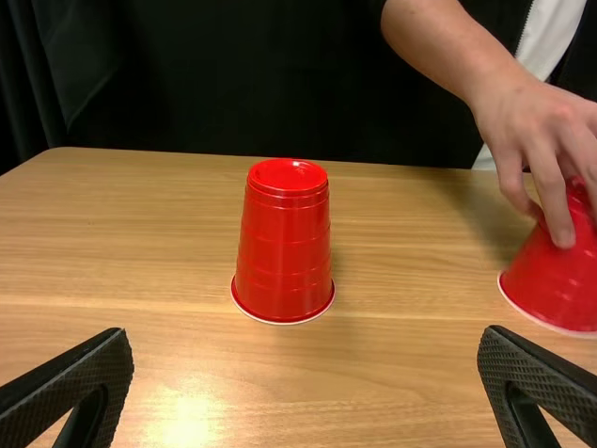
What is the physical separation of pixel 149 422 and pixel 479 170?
1.973 ft

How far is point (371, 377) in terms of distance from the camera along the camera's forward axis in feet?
0.85

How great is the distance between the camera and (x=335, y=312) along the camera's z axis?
315 millimetres

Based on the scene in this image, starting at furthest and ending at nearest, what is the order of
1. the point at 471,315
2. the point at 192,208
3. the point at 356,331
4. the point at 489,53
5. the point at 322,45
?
1. the point at 322,45
2. the point at 192,208
3. the point at 489,53
4. the point at 471,315
5. the point at 356,331

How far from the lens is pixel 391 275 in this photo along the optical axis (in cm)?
36.2

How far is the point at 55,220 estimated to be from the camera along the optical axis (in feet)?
1.35

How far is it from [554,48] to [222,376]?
660 mm

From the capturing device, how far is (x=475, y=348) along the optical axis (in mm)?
288

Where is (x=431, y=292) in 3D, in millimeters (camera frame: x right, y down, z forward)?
(124, 64, 343)

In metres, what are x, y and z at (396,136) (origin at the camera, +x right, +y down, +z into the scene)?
(0.175, -0.157, 0.655)

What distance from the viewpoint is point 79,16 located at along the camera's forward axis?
579mm

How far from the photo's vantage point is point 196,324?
0.29 m

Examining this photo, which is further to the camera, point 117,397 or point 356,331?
point 356,331

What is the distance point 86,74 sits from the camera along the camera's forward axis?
24.54 inches

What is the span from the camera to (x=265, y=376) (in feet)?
0.84

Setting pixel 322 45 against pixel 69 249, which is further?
pixel 322 45

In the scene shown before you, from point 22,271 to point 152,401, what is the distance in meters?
0.20

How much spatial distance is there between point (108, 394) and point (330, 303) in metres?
0.26

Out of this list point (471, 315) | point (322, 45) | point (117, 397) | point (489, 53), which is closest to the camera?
point (117, 397)

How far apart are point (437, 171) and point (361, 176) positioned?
0.455 ft

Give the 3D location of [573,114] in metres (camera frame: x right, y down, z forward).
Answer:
(0.214, -0.085, 0.281)

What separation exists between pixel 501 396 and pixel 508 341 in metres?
0.01

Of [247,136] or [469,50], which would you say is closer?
[469,50]
